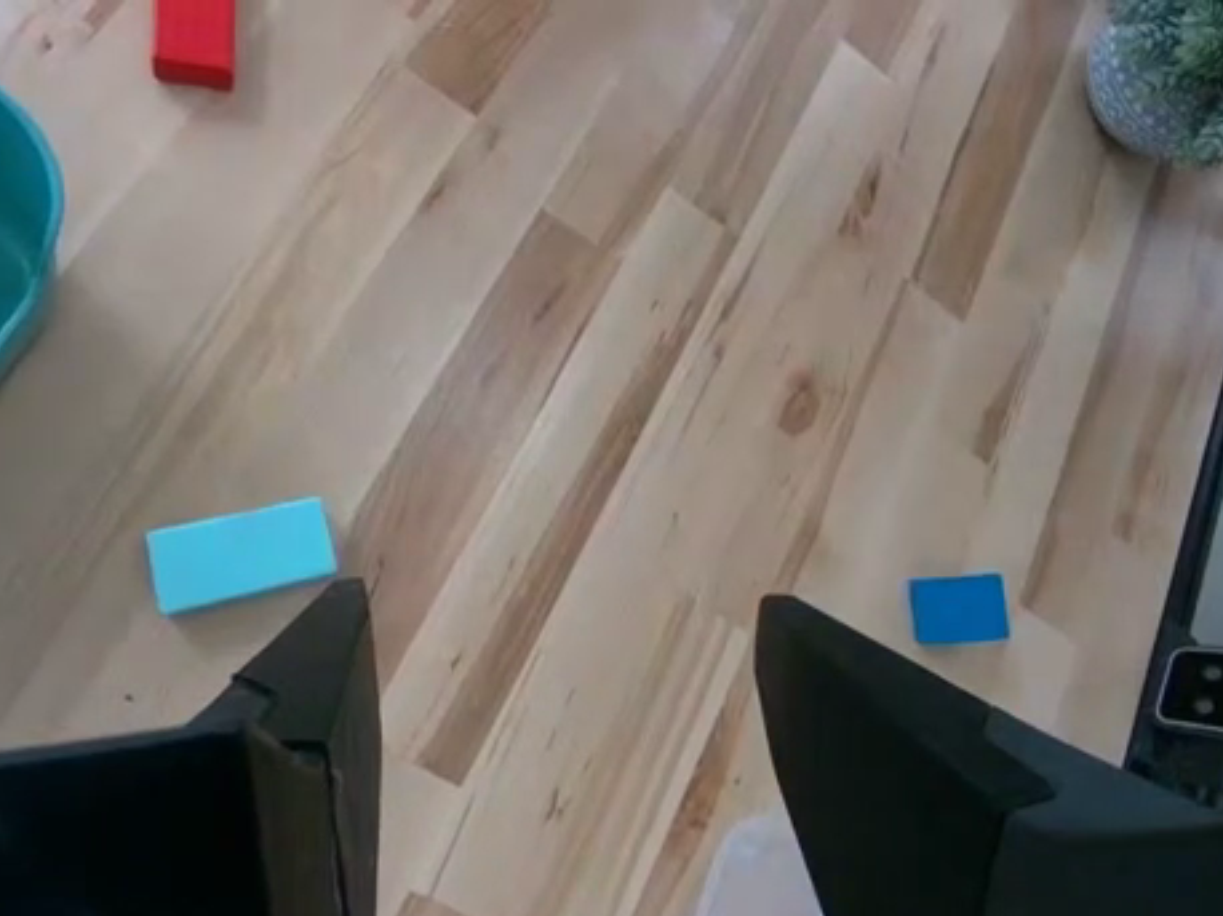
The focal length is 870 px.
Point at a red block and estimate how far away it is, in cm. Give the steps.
Location: (185, 68)
Endpoints: (156, 45), (233, 45)
Span in the image = 233 - 156 = 77 px
Physical span ≈ 2.8 cm
Distance from the camera = focal length × physical span / span in the image = 870 × 2.8 / 77 = 31.6 cm
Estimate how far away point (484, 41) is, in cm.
38.9
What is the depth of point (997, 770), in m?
0.063
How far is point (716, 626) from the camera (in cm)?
38.3
